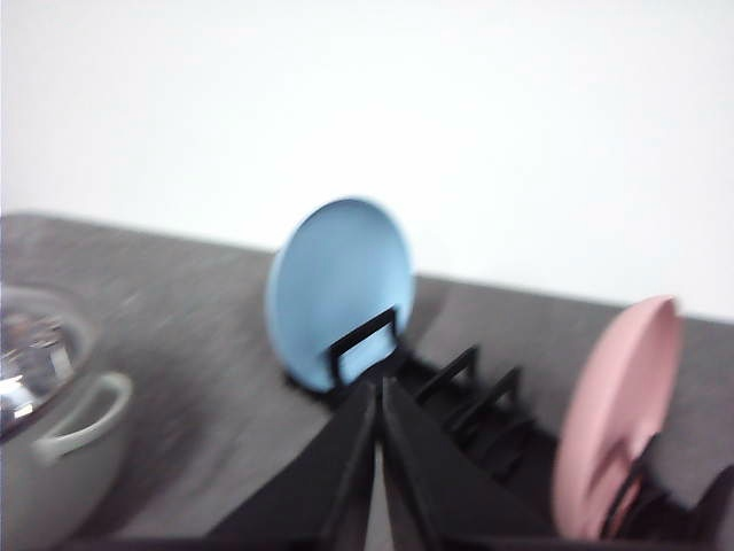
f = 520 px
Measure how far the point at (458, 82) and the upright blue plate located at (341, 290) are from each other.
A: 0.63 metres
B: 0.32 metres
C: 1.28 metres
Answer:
B
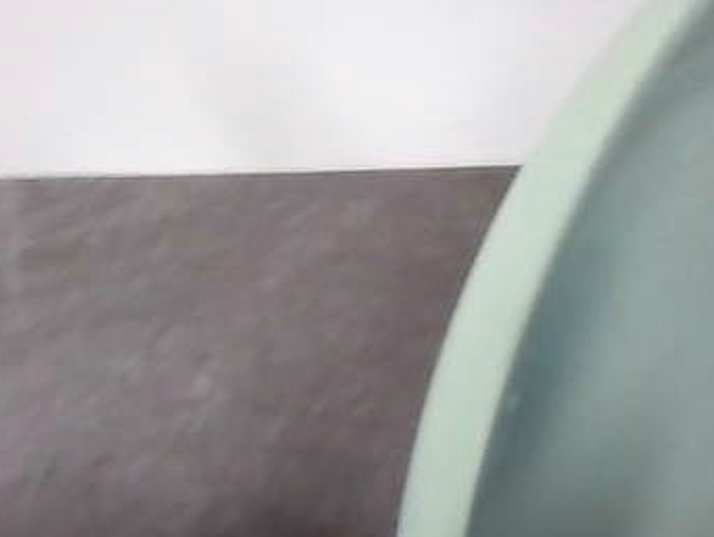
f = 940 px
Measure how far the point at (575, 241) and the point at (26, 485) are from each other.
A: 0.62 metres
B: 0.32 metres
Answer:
A
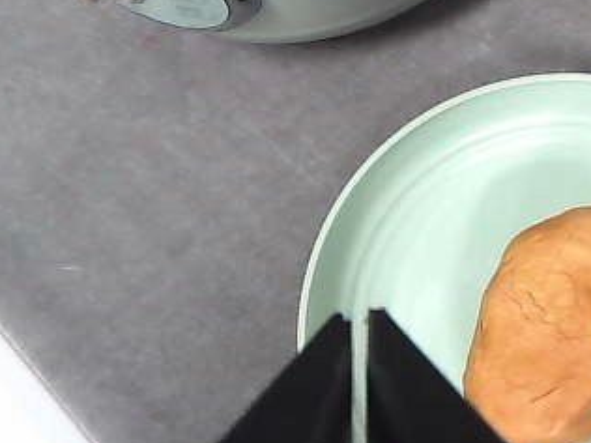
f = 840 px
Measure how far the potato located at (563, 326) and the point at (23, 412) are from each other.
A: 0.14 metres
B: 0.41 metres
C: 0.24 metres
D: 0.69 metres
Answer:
C
